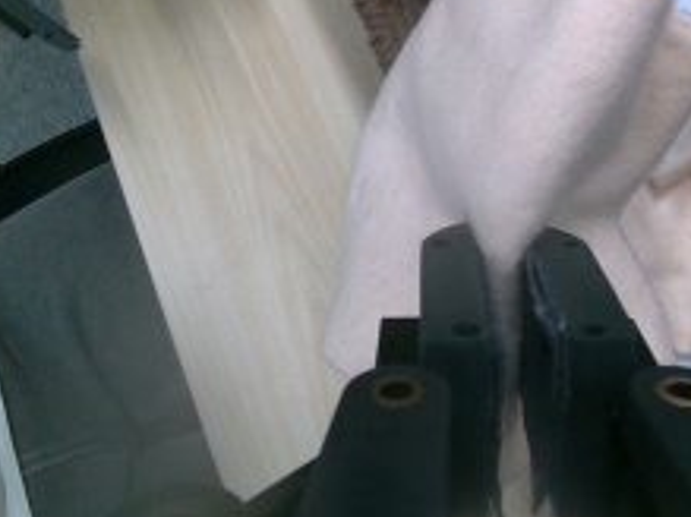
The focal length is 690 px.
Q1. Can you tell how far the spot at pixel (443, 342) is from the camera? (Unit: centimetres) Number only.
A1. 7.7

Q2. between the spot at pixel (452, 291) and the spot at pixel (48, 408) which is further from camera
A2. spot at pixel (48, 408)

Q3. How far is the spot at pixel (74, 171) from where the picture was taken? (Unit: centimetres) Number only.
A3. 58.1

